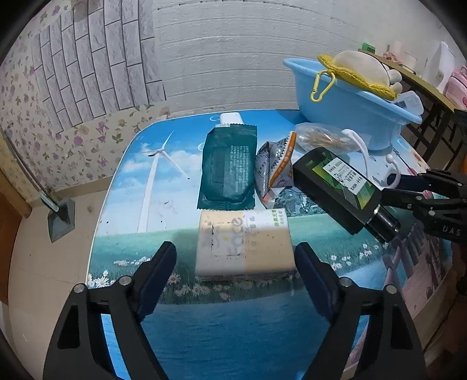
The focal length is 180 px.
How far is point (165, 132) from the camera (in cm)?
24.5
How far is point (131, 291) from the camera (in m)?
0.062
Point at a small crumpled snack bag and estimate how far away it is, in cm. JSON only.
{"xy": [276, 169], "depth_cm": 14.1}
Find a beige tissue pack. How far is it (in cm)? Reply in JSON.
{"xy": [245, 245], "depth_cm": 10.8}
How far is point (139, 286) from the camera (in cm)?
6.4
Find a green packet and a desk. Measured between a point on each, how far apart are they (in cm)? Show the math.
Green packet: at (228, 169), depth ≈ 15.6 cm
Desk: at (233, 336), depth ≈ 8.9 cm
Difference across the image ≈ 11.3 cm
Depth difference = 15.6 - 8.9 = 6.7 cm
Distance = sqrt(difference across the image^2 + depth difference^2) = sqrt(11.3^2 + 6.7^2) = 13.1 cm
